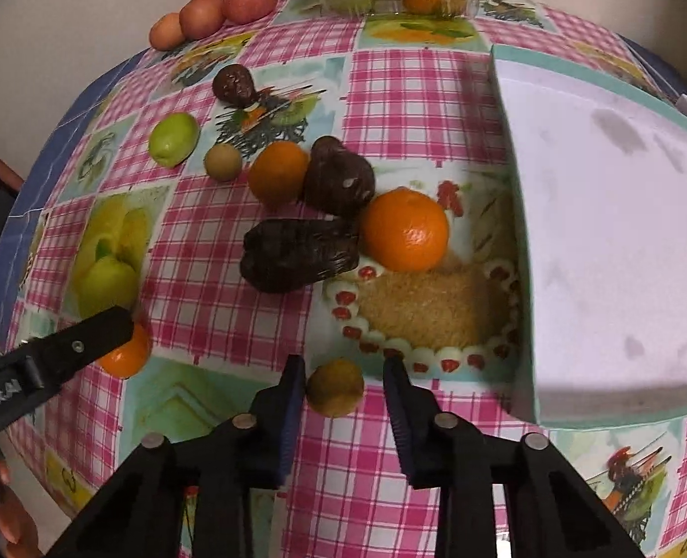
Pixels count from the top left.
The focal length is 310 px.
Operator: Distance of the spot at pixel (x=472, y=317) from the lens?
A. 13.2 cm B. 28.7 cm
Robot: A.
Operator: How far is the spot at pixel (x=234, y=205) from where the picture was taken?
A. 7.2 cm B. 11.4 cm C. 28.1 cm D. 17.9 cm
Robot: D.
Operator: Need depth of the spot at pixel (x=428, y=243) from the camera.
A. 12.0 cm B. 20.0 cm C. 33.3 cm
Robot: A.
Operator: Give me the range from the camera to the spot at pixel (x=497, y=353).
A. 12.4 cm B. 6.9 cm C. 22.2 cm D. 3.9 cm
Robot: A.
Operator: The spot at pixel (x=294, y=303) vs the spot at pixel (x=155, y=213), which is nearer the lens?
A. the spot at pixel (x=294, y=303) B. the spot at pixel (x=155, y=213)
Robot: A.
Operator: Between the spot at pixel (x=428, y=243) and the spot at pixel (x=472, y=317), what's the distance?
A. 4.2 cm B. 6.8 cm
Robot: A.
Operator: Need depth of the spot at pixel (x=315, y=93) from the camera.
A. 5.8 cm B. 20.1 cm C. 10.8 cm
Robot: B.
